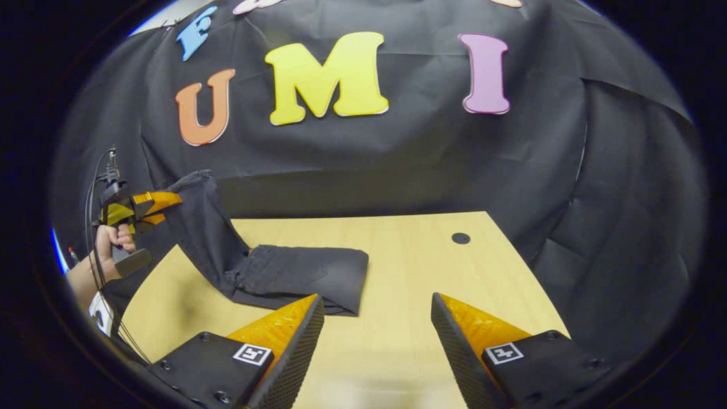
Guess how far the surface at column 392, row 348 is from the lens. The depth of the surface at column 392, row 348 is 303 mm.
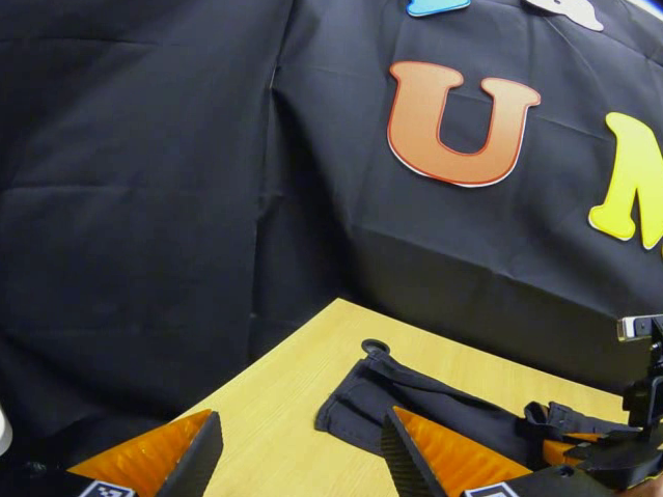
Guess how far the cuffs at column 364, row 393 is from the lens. The depth of the cuffs at column 364, row 393 is 396 mm.
